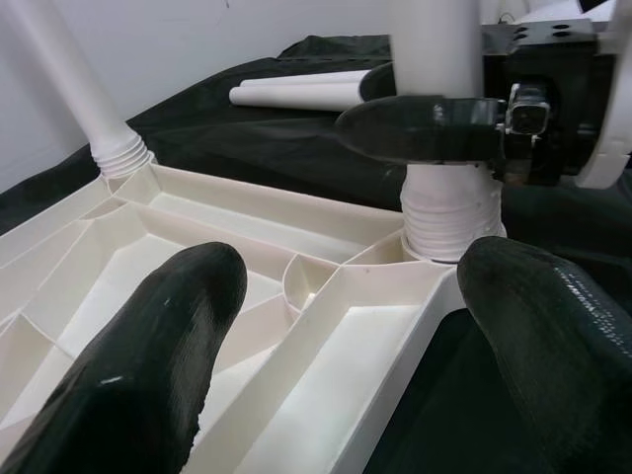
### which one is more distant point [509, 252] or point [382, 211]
Point [382, 211]

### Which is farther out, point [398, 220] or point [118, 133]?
Point [118, 133]

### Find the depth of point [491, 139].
Around 16.4 centimetres

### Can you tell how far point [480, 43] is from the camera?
Around 16.8 centimetres

